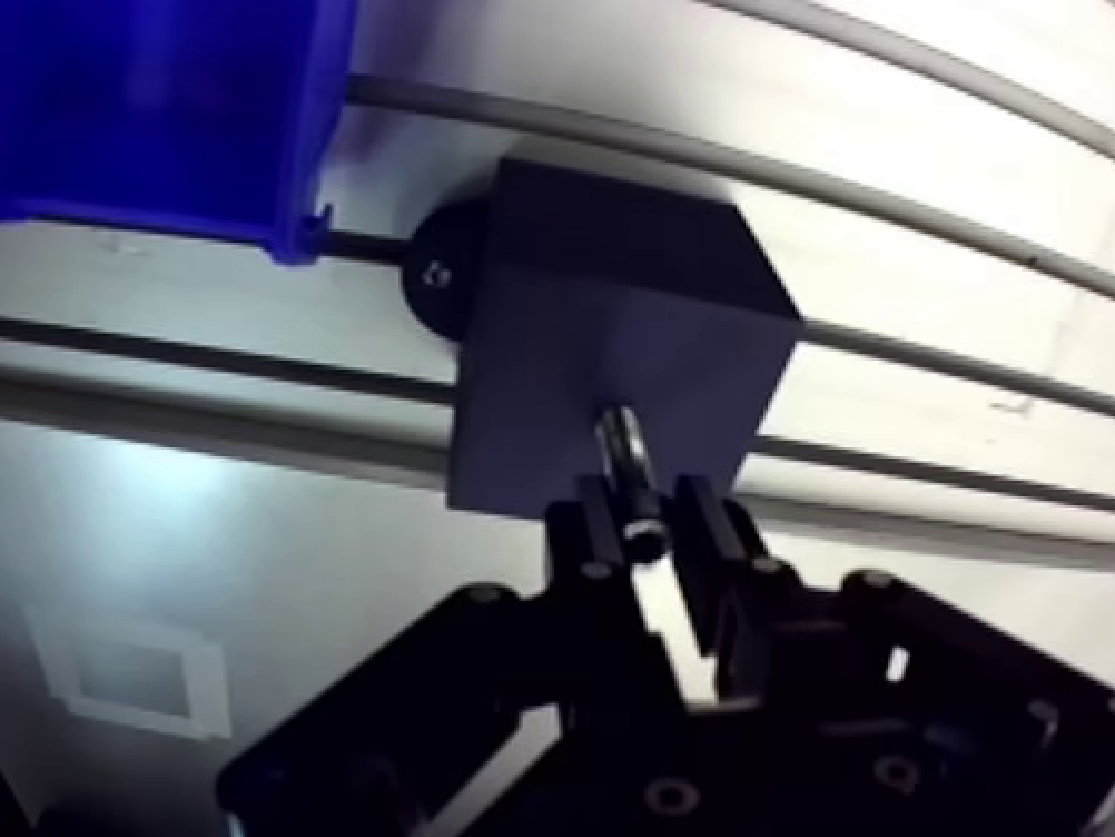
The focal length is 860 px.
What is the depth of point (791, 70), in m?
0.22
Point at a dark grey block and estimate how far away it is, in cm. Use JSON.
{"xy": [599, 335], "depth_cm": 19.5}
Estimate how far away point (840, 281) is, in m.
0.26
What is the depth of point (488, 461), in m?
0.22
